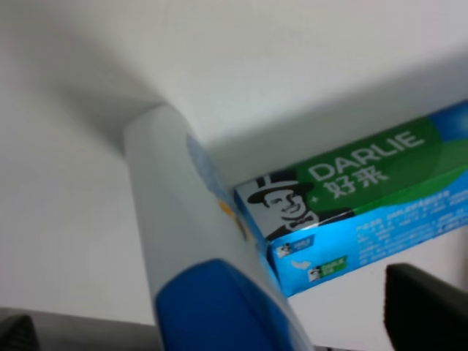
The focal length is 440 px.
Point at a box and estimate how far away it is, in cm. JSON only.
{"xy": [345, 208], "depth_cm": 21.9}
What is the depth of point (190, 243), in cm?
12.7
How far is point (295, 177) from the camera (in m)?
0.25
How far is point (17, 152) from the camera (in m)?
0.21
